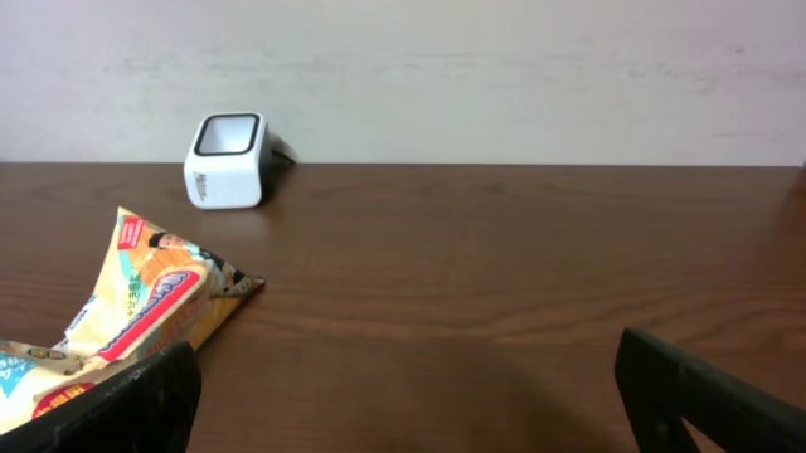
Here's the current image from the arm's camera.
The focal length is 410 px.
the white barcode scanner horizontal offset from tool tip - Left by 8 in
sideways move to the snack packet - Left by 6 in
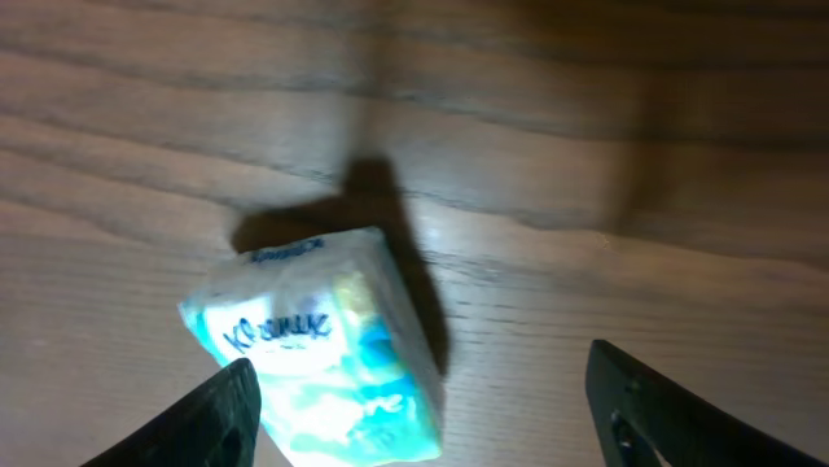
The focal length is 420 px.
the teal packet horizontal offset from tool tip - Left by 1 in
